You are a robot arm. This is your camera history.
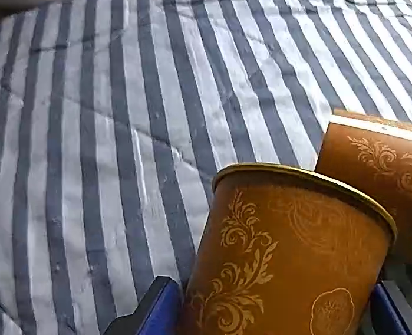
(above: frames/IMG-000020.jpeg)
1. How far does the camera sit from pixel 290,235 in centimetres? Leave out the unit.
9.5
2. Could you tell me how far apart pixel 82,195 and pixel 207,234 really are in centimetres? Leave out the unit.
10.1
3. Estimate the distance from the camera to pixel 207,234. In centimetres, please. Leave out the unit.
11.4
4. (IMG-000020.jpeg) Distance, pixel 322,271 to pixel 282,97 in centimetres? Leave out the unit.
14.7
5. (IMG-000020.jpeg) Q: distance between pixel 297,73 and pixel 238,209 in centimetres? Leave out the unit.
15.4
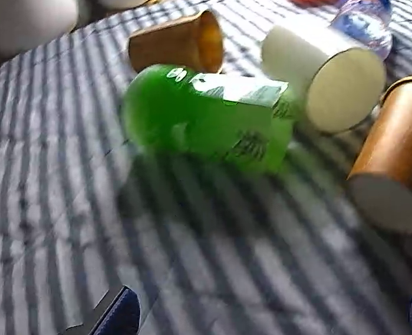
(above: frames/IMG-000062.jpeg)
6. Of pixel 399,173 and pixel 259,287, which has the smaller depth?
pixel 399,173
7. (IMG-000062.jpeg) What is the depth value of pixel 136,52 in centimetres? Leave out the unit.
36.1
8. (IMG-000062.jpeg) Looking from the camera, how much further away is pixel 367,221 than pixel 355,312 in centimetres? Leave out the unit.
3.9
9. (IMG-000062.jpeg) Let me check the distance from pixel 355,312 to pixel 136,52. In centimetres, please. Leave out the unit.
31.2
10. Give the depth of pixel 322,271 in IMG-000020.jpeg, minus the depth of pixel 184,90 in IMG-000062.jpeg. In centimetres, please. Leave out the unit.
-16.4
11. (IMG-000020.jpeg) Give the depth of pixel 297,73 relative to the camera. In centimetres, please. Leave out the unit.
23.0
